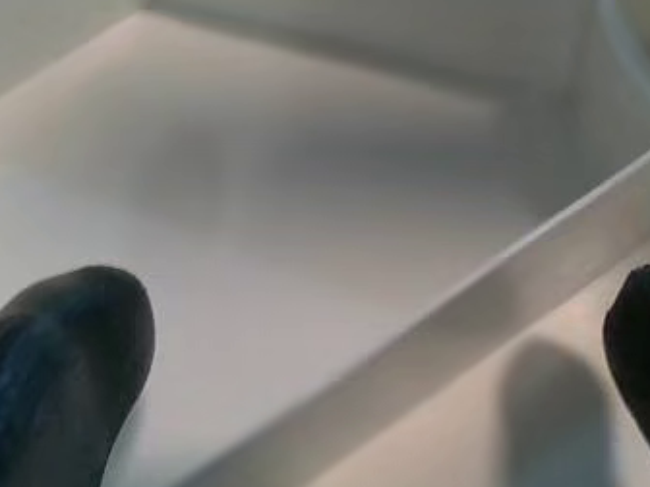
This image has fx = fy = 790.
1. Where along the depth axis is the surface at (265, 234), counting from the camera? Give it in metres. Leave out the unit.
0.145
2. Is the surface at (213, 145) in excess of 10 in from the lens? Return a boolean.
false
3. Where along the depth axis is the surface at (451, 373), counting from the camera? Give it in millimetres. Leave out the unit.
115
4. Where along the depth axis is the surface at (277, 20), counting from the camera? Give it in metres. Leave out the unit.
0.167
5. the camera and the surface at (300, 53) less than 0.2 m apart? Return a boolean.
true
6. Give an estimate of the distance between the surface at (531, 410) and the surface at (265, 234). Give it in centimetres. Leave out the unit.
5.6
